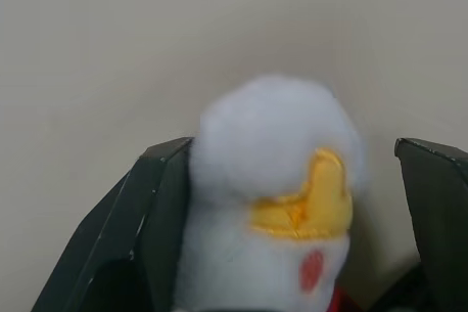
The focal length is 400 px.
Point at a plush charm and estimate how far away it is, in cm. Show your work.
Pixel: (278, 165)
Edge pixels: (191, 183), (350, 222)
Apparent size = sqrt((350 - 191)**2 + (222 - 183)**2) = 164 px
Actual size ~ 3.5 cm
Depth = focal length * actual size / apparent size = 400 * 3.5 / 164 = 8.5 cm
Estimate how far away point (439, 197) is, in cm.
7.7
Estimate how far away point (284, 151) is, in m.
0.083
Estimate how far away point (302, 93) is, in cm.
9.1
